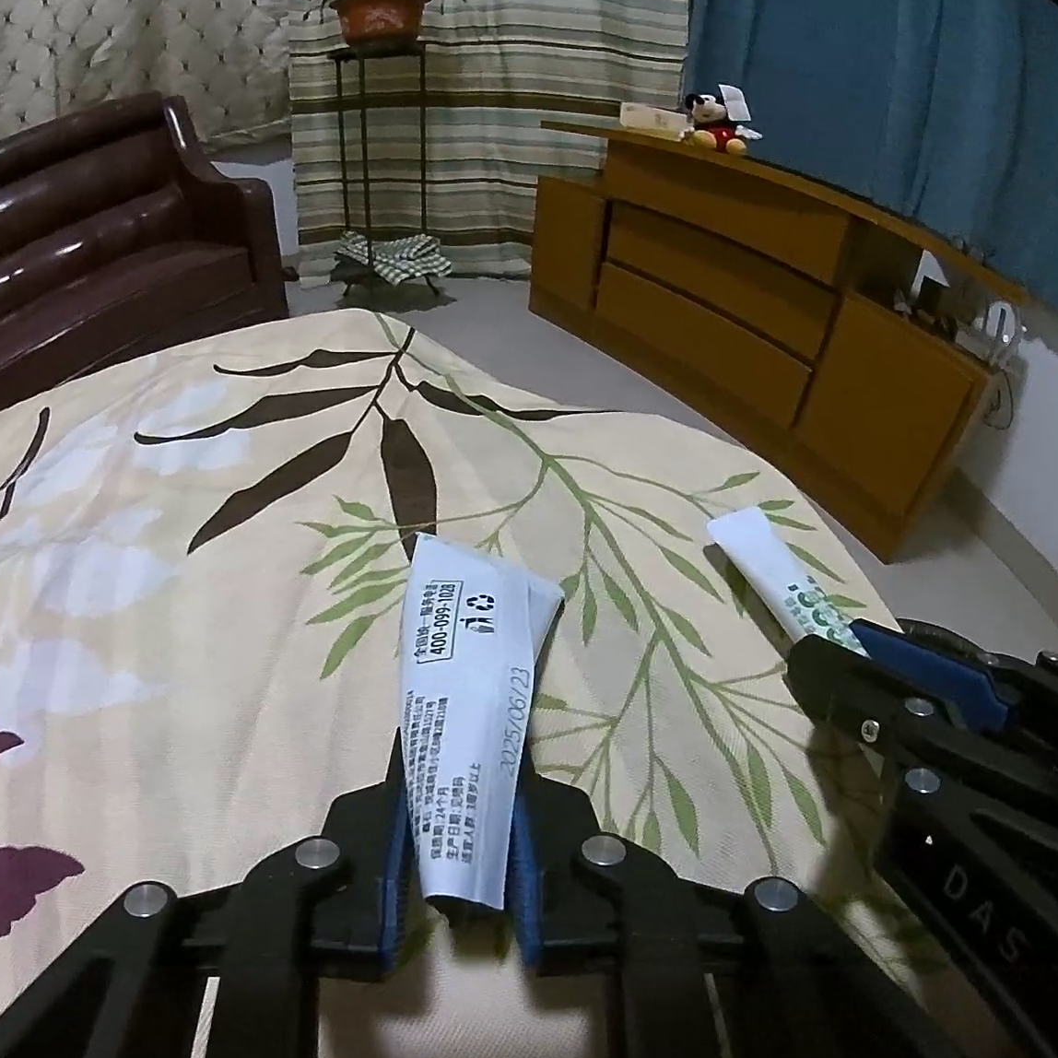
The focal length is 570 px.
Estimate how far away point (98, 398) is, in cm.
27.1
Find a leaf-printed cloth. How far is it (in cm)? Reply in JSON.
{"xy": [93, 648], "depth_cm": 14.1}
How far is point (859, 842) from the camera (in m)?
0.107
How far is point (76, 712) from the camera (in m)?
0.128
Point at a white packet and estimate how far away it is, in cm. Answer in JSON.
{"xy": [477, 615], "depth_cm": 11.8}
